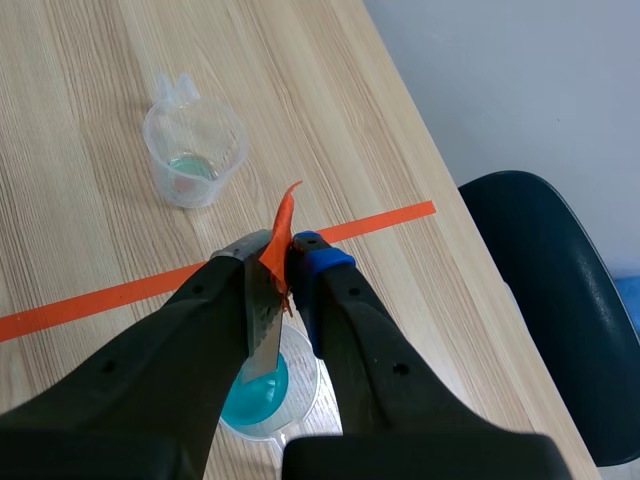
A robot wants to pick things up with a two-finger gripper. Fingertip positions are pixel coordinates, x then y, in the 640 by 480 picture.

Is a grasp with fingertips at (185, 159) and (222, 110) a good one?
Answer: Yes

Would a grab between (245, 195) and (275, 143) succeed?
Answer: No

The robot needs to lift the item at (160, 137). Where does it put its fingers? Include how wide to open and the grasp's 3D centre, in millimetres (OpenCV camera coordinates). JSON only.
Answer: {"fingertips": [[194, 163], [215, 212]], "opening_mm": 55, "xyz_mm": [-118, -49, 380]}

